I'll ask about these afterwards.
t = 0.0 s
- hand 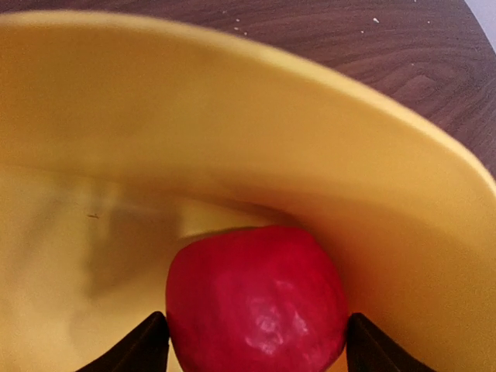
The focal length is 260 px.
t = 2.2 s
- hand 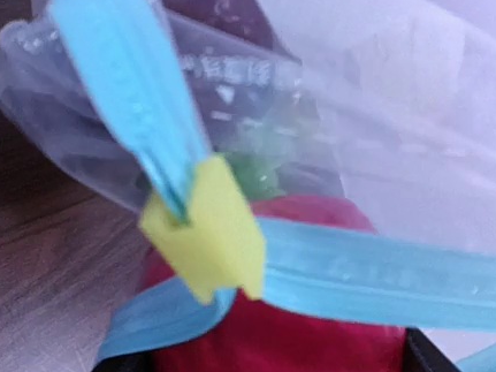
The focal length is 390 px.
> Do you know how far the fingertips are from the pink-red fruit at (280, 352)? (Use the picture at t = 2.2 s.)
3 cm
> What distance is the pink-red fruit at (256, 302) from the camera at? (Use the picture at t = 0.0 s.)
7 cm
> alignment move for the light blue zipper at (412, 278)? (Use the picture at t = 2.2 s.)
right: 2 cm, then up: 4 cm
